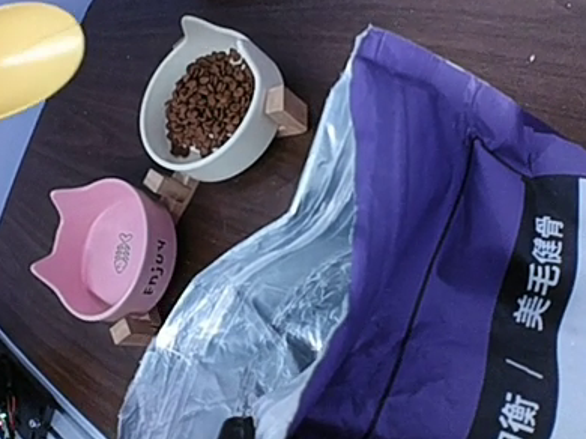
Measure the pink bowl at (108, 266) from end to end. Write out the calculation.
Real size ≈ 12.7 cm
Endpoints: (88, 319), (125, 182)
Size in pixels = √((125 − 88)² + (319 − 182)²) = 142 px
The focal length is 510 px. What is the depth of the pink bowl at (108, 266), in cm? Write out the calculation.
Distance from the camera = focal length × real size ÷ size in pixels = 510 × 12.7 ÷ 142 = 45.6 cm
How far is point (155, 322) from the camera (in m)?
0.42
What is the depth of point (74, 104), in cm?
61.8
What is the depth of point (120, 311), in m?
0.39
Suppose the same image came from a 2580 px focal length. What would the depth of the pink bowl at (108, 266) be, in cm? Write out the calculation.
Distance from the camera = focal length × real size ÷ size in pixels = 2580 × 12.7 ÷ 142 = 230.7 cm
